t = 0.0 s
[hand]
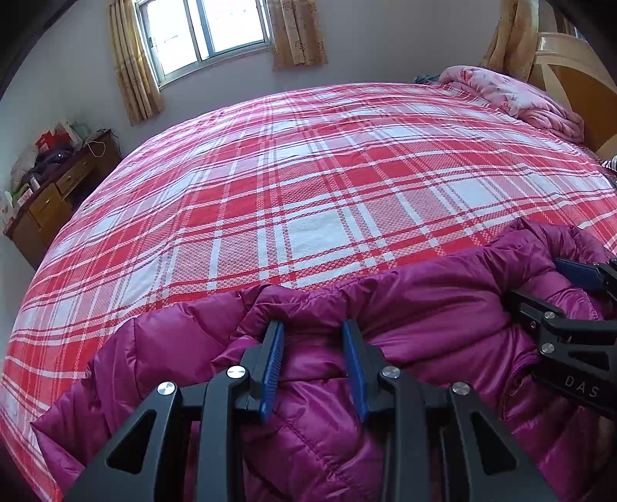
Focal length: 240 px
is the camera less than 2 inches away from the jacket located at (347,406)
No

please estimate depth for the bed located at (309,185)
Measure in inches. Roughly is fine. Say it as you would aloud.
Nine inches

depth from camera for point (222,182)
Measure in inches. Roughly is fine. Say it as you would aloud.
Ten inches

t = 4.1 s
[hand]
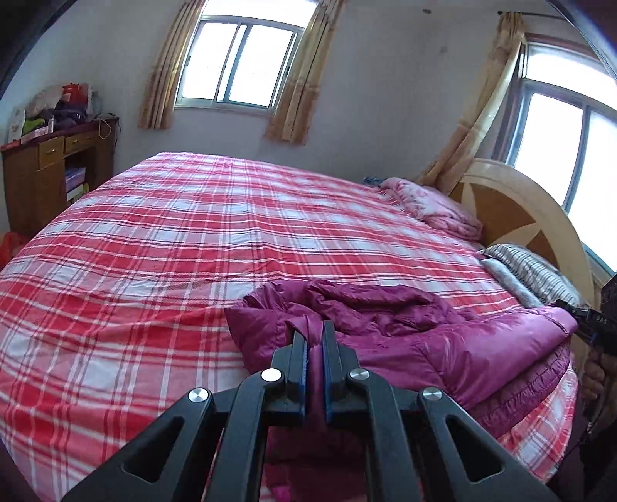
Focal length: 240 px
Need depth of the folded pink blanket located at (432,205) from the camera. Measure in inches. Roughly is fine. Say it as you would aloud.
Forty-four inches

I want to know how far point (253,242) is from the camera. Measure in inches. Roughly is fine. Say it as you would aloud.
Nineteen inches

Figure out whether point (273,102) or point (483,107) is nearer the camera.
Point (483,107)

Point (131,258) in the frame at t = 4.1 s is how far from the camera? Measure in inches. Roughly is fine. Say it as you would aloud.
Thirteen inches

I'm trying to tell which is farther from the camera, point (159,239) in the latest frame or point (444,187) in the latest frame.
Point (444,187) in the latest frame

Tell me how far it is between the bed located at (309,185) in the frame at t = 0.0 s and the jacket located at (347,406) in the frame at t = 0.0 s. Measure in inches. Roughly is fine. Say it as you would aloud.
Seven inches

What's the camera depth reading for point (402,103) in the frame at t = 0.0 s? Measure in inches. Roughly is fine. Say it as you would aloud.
Eighteen inches

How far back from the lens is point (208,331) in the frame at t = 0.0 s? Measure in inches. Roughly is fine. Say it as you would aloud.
Four inches

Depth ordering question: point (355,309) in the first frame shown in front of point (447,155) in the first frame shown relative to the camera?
Yes

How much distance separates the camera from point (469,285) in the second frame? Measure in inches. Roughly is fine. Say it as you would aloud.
Twenty-five inches

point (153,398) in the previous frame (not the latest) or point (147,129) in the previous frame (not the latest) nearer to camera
Point (153,398) in the previous frame (not the latest)

